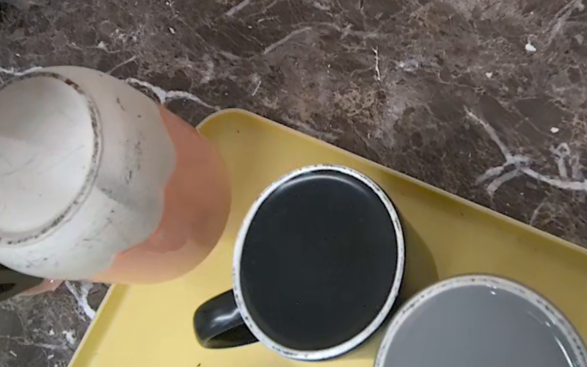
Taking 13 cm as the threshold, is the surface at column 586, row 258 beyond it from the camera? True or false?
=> true
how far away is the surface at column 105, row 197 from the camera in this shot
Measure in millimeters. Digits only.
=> 216
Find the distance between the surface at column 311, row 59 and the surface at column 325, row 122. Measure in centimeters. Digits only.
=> 5.1
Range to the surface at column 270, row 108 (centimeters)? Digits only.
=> 36.9
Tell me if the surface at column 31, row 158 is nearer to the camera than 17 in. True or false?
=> true
